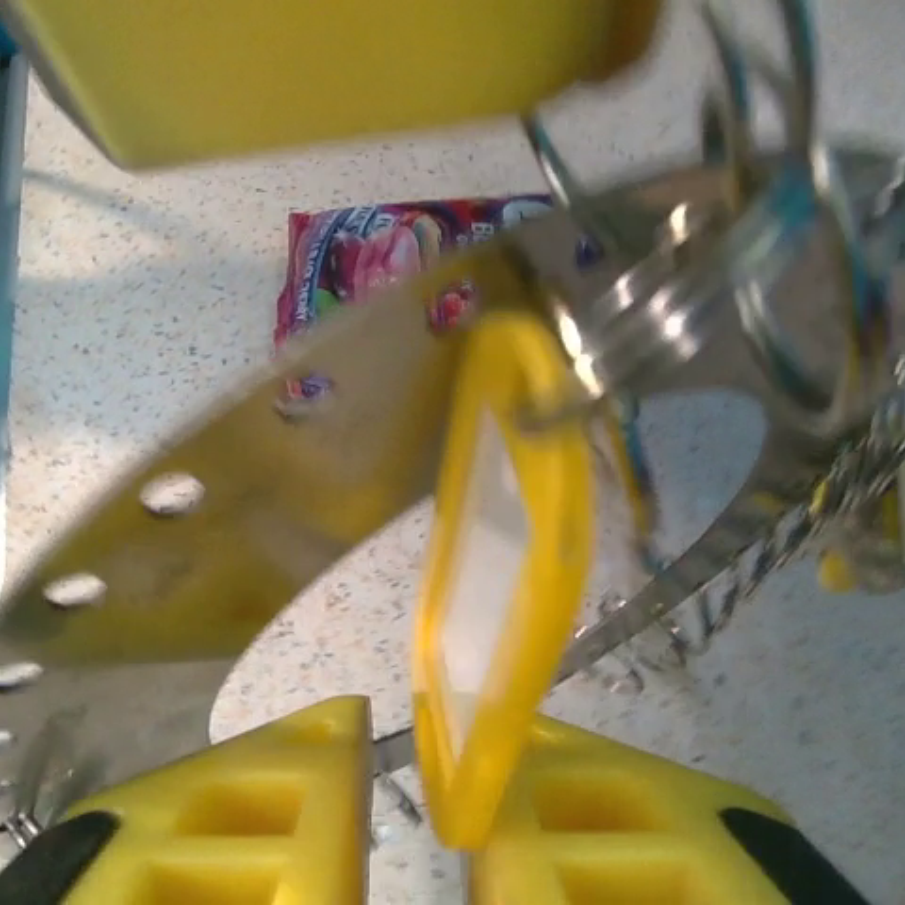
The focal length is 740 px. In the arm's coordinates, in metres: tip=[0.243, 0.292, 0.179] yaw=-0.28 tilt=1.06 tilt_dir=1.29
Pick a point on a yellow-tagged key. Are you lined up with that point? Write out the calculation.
Yellow-tagged key: at (485, 707)
Where the gripper would land if lowered straight down: (420, 869)
Error right in the image ≈ 0.006 m
Error up in the image ≈ -0.007 m (measured parallel to the ground, though from here the point appears above the landing spot)
Image right, in the arm's axes = (cos(yaw), sin(yaw)) = (cos(-0.28), sin(-0.28)) = (0.961, -0.276)
Image up, in the arm's axes = (-sin(yaw), cos(yaw)) = (0.276, 0.961)
Move = error right * image right + error up * image up = 0.006 * (0.961, -0.276) + (-0.007) * (0.276, 0.961) = (0.004, -0.008) m
New position = tip + move = (0.243, 0.292) + (0.004, -0.008) = (0.247, 0.284) m
Length of the move = sqrt(0.004^2 + (-0.008)^2) = 0.009 m
Lined up (within 0.02 m)? 0.009 < 0.02, so yes
